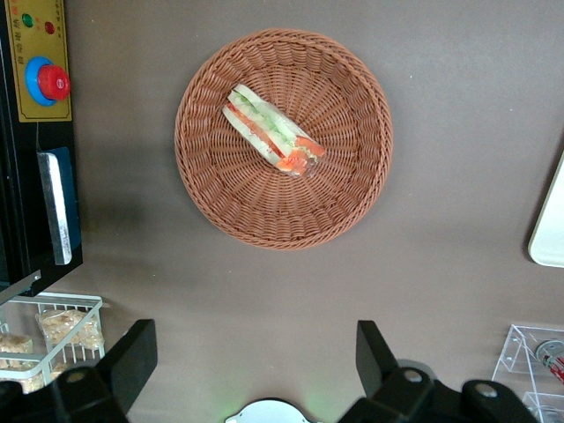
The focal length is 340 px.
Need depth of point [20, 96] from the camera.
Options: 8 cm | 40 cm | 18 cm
40 cm

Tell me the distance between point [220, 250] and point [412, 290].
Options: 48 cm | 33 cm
33 cm

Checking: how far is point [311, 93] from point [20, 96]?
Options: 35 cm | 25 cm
35 cm

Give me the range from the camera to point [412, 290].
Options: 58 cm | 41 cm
58 cm

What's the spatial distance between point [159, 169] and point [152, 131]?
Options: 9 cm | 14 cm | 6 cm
6 cm

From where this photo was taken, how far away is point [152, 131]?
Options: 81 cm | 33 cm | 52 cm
52 cm

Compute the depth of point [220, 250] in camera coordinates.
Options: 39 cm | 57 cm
57 cm

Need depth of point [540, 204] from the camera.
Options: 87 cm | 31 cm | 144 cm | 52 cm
52 cm

